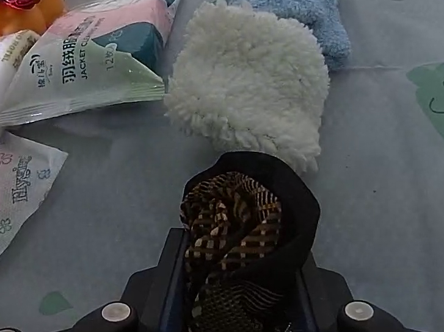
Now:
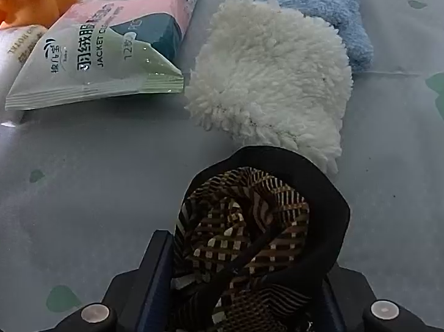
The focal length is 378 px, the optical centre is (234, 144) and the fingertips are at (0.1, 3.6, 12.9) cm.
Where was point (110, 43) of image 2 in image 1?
[92, 55]
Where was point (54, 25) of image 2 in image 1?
[40, 40]
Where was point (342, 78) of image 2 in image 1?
[318, 77]
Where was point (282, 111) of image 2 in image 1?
[259, 114]
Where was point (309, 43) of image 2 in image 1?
[284, 45]
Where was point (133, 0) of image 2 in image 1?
[114, 10]
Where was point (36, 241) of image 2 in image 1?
[30, 249]
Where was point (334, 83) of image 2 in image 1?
[311, 82]
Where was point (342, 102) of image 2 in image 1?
[319, 100]
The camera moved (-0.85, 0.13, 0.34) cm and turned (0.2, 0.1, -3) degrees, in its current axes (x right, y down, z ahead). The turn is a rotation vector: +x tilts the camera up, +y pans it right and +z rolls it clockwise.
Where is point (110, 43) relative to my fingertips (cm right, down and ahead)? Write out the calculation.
Match in image 1: (92, 55)
Lens distortion: too large to triangulate
Estimated depth: about 16.3 cm
Right of the camera: about -5.7 cm
Down from the camera: about -4.7 cm
Offset = (right, down, depth) - fingertips = (-5.7, -4.7, 16.3) - (0.1, 3.6, 12.9) = (-5.8, -8.3, 3.4) cm
Between the fingers? no
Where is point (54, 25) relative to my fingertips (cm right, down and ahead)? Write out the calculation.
Match in image 1: (40, 40)
Lens distortion: too large to triangulate
Estimated depth: about 17.8 cm
Right of the camera: about -9.6 cm
Down from the camera: about -6.3 cm
Offset = (right, down, depth) - fingertips = (-9.6, -6.3, 17.8) - (0.1, 3.6, 12.9) = (-9.7, -9.9, 4.9) cm
Between the fingers? no
